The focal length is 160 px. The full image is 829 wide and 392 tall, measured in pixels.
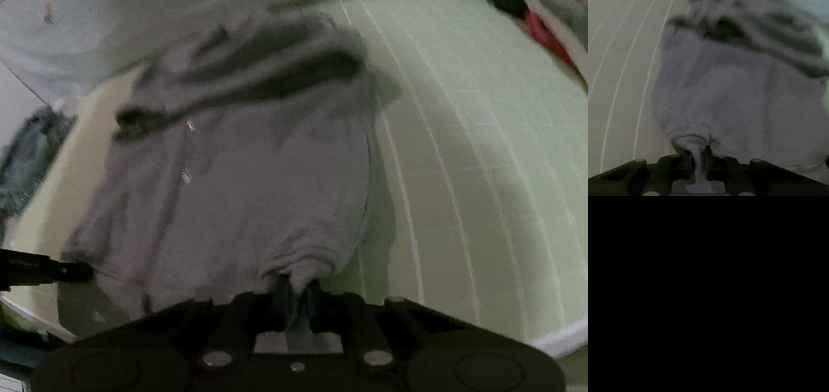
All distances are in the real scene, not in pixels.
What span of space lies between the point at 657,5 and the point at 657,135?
26.6 cm

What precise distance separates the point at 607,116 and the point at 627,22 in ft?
0.59

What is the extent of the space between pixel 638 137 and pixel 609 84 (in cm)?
8.7

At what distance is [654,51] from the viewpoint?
242mm

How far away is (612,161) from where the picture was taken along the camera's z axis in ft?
0.53

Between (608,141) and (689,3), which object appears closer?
(608,141)

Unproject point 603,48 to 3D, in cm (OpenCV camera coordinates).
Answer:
(-17.1, -8.5, 21.7)

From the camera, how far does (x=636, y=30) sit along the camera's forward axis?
9.85 inches

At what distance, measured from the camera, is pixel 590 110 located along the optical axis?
0.17 metres

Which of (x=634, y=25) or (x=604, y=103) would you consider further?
(x=634, y=25)

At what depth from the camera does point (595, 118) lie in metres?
0.17

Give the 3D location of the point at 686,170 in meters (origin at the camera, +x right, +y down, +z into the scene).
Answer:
(-0.013, 0.043, 0.090)

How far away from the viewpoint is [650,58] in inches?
9.26

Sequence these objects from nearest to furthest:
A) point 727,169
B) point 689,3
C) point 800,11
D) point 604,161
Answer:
point 727,169 → point 604,161 → point 689,3 → point 800,11

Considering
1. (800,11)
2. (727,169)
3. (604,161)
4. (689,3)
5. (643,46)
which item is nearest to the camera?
(727,169)

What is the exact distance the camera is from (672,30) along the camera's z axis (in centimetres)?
25.2

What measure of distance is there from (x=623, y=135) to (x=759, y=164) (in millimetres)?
163

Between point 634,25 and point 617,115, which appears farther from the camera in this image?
point 634,25

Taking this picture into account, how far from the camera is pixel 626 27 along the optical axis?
24.8cm

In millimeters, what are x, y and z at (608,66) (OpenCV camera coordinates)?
(-148, -49, 208)

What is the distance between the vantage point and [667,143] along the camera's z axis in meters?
0.19

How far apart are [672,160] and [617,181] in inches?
1.53
